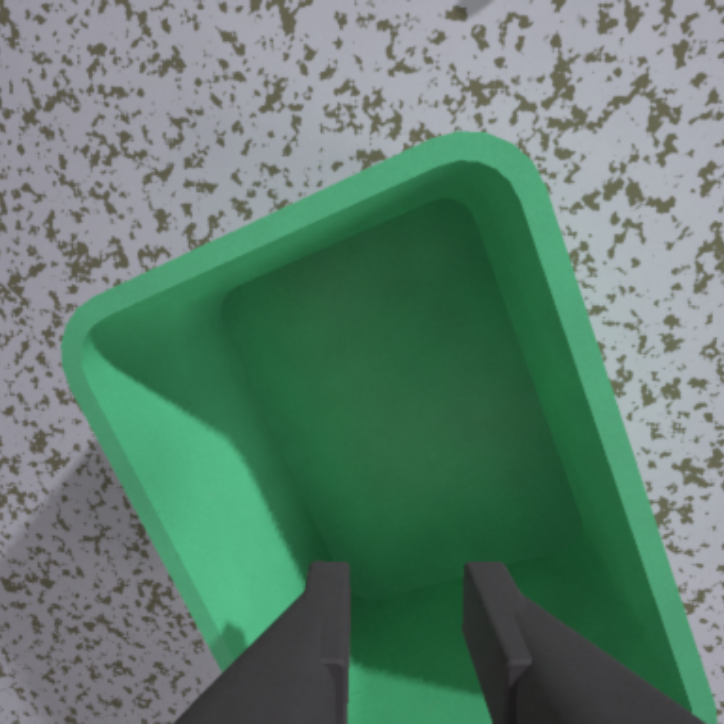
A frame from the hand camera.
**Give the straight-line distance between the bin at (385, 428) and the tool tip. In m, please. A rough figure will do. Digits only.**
0.09

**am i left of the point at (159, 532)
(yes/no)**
No

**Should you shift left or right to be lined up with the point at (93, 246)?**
left

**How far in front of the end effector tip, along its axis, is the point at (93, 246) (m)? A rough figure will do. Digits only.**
0.10

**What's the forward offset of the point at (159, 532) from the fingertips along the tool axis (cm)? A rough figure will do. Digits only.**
2

